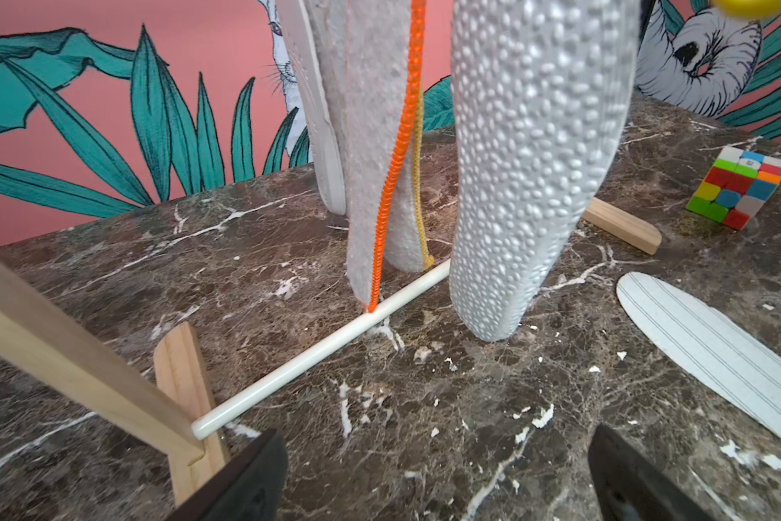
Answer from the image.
Plotting raw top-origin pixel (x, y) centers on a standard y-up chart, which point sits nearer the chart's bottom, the dimpled insole @ x=542, y=40 or the smooth pale insole @ x=715, y=350?
A. the smooth pale insole B. the dimpled insole
Answer:
B
If the photo is rotated 180 degrees, on which side of the dimpled insole @ x=542, y=40 does the smooth pale insole @ x=715, y=350 appear, left or right?
A. left B. right
Answer:
A
Would a gripper starting at the left edge of the image have less or more risk of hitting the dimpled insole @ x=542, y=40 than one at the right edge?
A. less B. more
Answer:
A
A robot must accept the correct claim about distance to the camera. Which does it accept: the dimpled insole @ x=542, y=40 is nearer or the smooth pale insole @ x=715, y=350 is nearer?
A. the dimpled insole is nearer B. the smooth pale insole is nearer
Answer:
A
